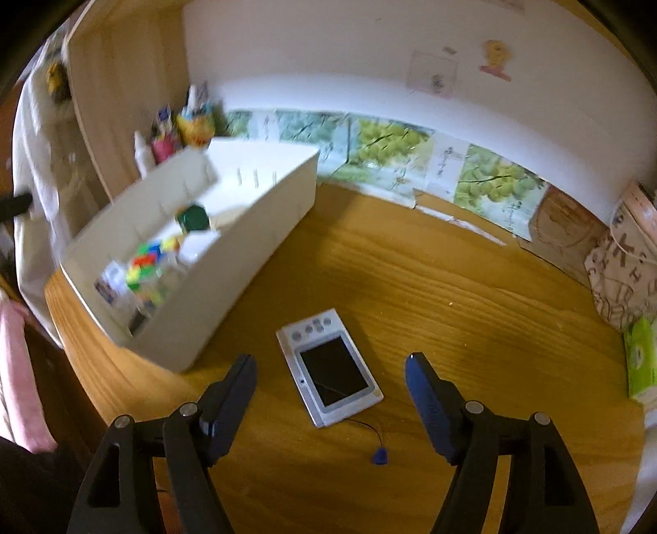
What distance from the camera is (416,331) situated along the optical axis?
24.3cm

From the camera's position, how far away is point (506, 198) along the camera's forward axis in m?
0.359

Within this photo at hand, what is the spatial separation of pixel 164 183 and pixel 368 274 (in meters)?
0.361

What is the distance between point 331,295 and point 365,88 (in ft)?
1.191

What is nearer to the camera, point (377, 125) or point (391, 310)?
point (391, 310)

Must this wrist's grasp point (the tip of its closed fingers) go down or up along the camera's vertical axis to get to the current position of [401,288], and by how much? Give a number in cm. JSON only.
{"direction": "up", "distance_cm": 3.8}

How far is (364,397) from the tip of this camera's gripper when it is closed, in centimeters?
7.6

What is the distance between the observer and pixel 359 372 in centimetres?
19.5

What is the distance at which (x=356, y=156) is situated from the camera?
447 millimetres

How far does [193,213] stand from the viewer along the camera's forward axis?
303mm

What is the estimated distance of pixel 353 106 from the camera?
0.367m

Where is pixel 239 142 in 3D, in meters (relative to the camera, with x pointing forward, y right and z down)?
(0.343, -0.152, -0.239)

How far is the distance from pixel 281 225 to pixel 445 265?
8.30 inches

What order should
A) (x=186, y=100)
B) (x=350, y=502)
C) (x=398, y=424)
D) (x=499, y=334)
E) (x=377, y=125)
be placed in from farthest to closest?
(x=186, y=100), (x=377, y=125), (x=499, y=334), (x=398, y=424), (x=350, y=502)

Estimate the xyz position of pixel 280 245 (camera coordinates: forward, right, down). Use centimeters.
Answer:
(31.5, -6.6, -5.6)

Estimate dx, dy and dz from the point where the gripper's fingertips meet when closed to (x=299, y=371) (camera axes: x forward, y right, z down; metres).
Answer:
(0.067, -0.027, 0.029)

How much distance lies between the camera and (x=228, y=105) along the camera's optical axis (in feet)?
1.470

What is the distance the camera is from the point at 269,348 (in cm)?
23.0

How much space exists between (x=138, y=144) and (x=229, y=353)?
1.733 feet

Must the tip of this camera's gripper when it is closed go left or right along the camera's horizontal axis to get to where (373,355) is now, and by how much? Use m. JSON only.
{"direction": "right", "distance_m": 0.037}

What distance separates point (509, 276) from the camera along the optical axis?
29.2cm

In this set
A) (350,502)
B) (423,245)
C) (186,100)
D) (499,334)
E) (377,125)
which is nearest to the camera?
(350,502)

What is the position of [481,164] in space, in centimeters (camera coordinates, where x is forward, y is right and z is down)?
(34.2, 25.6, -21.6)

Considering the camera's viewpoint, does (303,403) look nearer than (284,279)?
Yes

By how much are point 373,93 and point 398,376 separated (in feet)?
1.419

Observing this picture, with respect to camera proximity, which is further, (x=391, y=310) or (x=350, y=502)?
(x=391, y=310)

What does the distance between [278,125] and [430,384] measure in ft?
1.825
